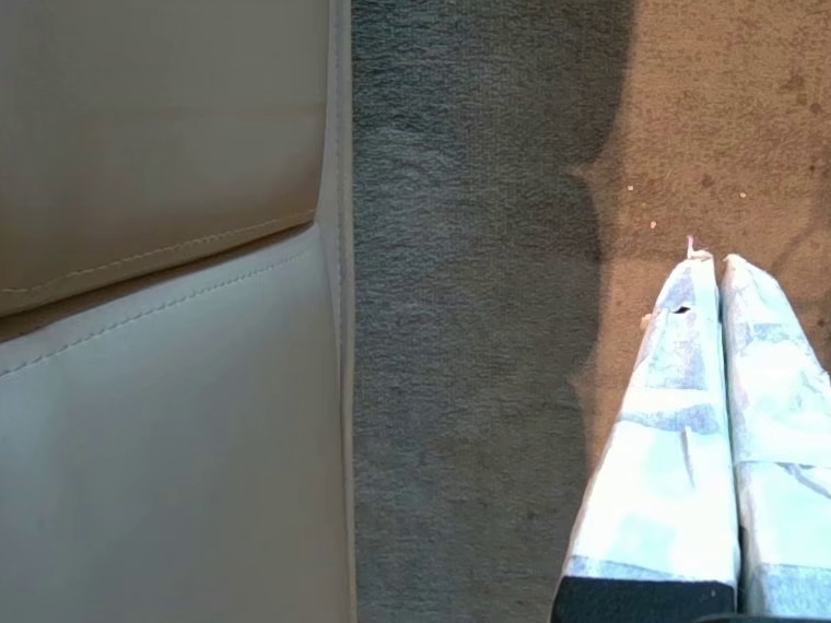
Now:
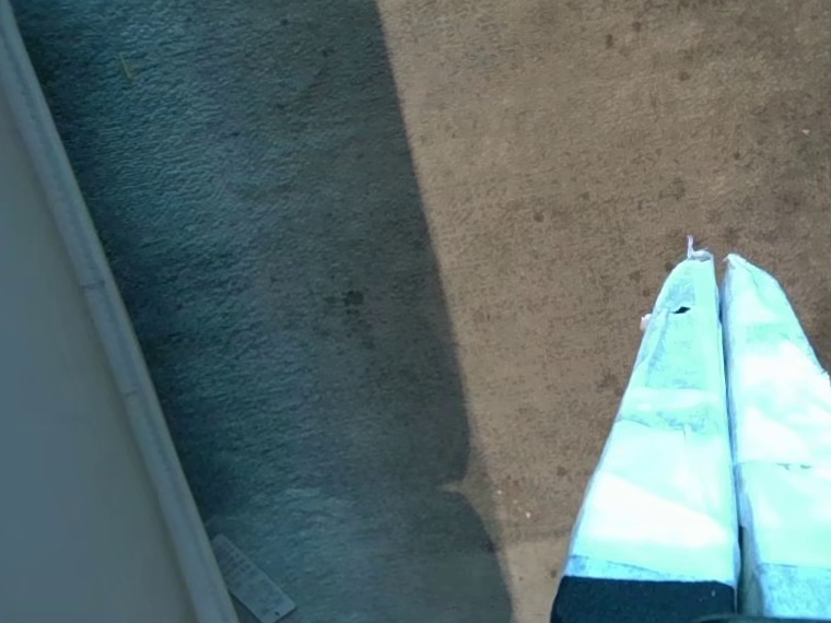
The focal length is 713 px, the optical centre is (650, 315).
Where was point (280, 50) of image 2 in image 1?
out of view
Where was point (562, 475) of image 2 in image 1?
[706, 187]
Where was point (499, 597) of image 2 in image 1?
[587, 320]
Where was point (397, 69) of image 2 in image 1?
out of view
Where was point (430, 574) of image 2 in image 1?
[517, 273]
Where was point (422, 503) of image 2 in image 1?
[536, 183]
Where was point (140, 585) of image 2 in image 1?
[302, 17]
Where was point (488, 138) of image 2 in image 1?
out of view
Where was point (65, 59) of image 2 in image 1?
out of view
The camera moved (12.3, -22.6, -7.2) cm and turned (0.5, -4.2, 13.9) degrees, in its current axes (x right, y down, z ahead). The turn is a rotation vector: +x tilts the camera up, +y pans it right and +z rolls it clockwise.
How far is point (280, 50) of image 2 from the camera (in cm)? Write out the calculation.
Match in image 1: out of view, so can't triangulate
Depth ≈ 48.3 cm
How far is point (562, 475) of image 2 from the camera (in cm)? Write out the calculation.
Match in image 1: (706, 187)
Lens distortion: small
Corrected for the turn = (706, 187) rotated by (-0.5, 4.2, -13.9) degrees = (726, 176)
Parallax in y = 176 − 475 = -299 px
Pixels from centre = 176 − 315 = -139 px
Depth = (focal length × move down − pixels from centre × move ahead) / parallax = (713 × (-22.6) − (-139) × (-7.2)) / (-299) = (-16113.8 − 1000.8) / (-299) = -17114.6 / (-299) = 57.2 cm
